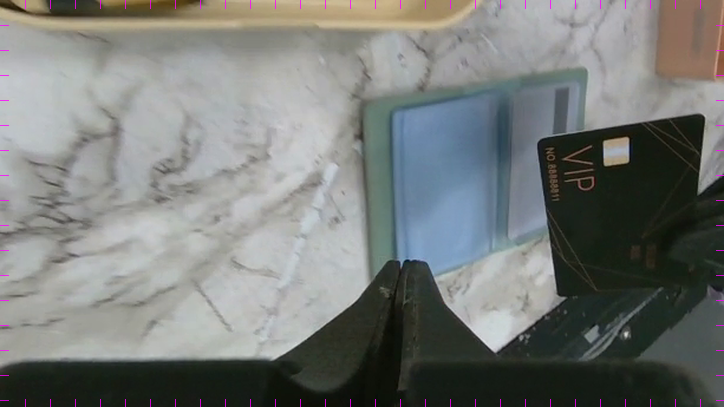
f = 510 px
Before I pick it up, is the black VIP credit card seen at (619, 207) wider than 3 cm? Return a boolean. True
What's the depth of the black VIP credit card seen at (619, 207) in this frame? Close to 19.2 cm.
